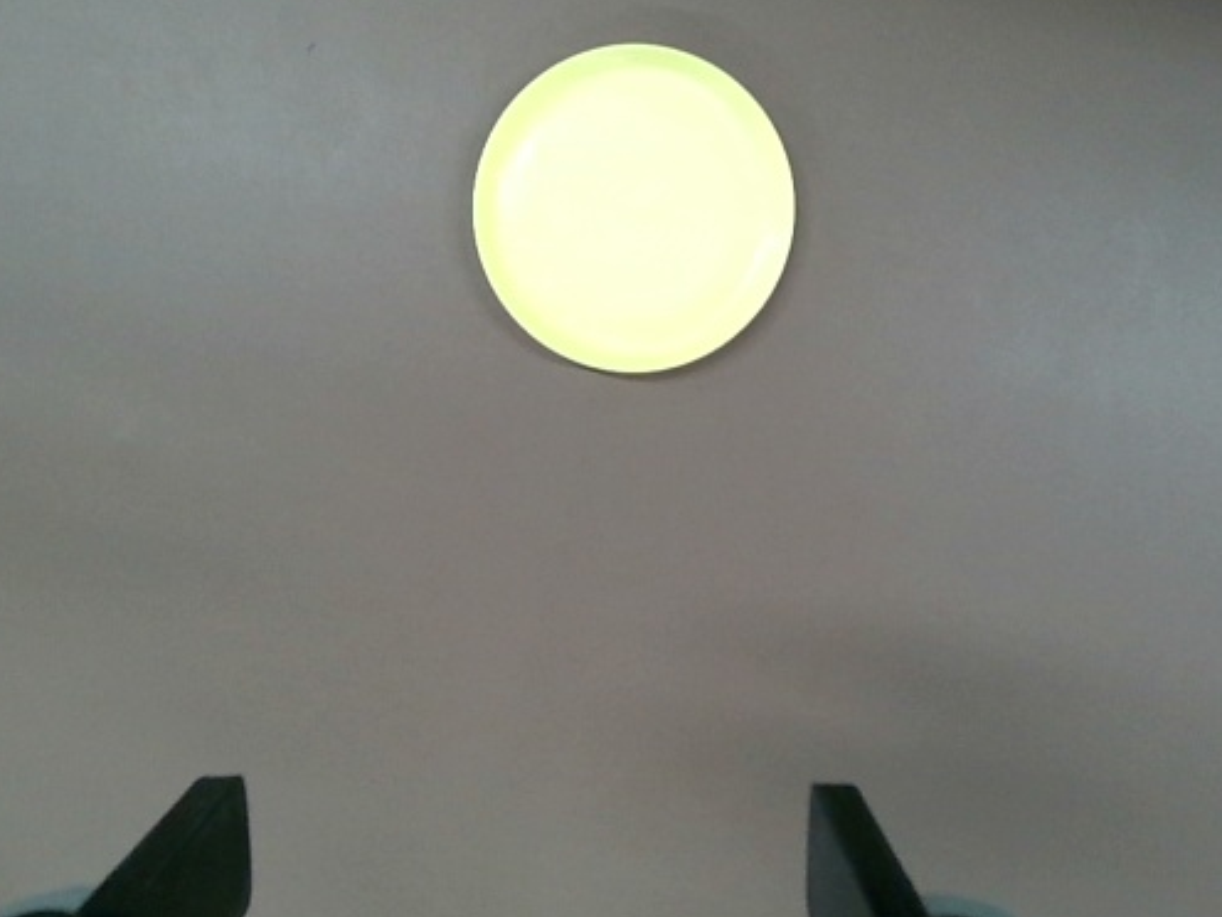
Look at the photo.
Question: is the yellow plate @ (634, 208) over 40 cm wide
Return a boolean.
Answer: False

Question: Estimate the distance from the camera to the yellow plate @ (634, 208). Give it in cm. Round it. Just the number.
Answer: 56

